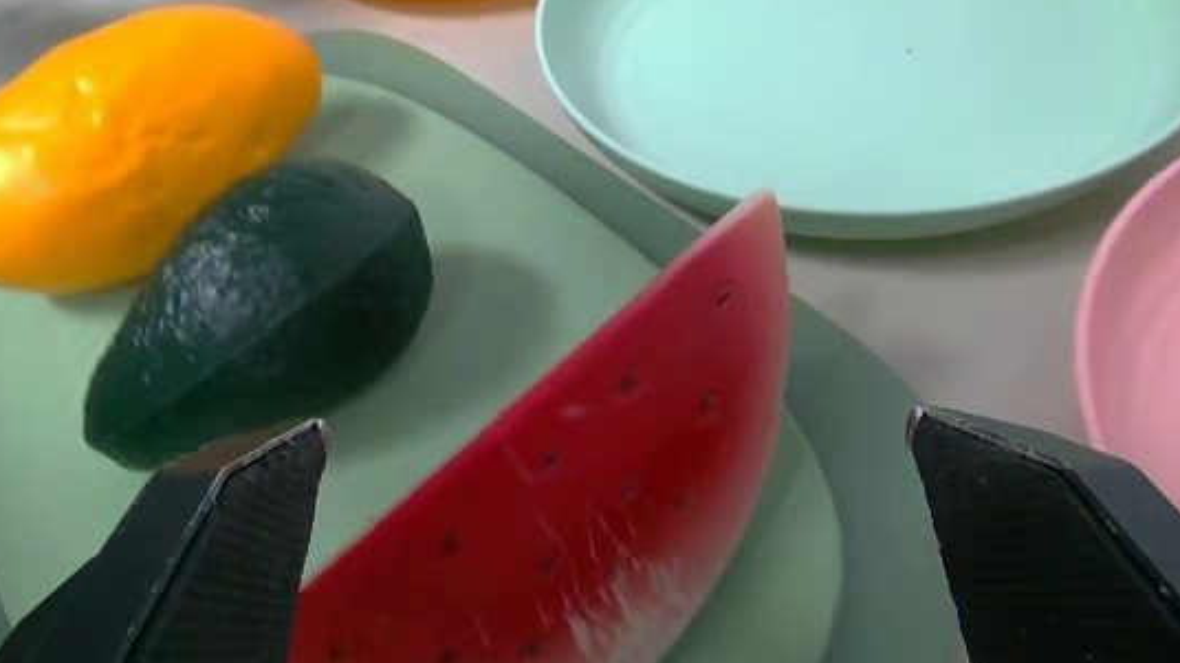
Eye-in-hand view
### Guess how far the dark green avocado is from the lens. Reply in plain English.
In this image, the depth of the dark green avocado is roughly 179 mm.

### Planning a pinch grasp: is the dark green avocado narrower than the 80 mm finger gap?
Yes.

### What is the maximum extent of the dark green avocado? Reply in plain English.
In the real world, the longest dimension of the dark green avocado is about 84 mm.

